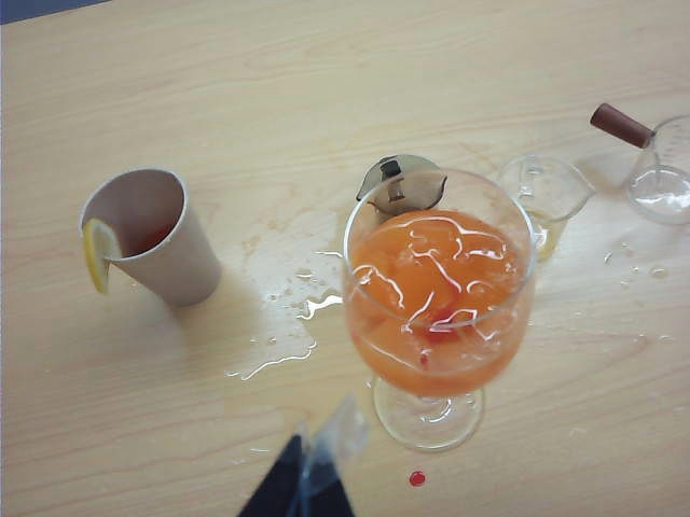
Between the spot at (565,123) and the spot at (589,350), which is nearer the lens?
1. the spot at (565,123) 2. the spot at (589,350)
2. the spot at (589,350)
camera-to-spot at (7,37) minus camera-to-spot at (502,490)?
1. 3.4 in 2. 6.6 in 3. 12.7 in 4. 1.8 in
3. 12.7 in
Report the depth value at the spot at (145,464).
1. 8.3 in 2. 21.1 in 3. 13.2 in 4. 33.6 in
3. 13.2 in
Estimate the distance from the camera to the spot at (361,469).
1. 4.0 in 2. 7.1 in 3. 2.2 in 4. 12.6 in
4. 12.6 in
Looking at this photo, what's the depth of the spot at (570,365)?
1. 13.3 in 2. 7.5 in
1. 13.3 in
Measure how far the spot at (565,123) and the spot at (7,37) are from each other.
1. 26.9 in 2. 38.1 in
1. 26.9 in
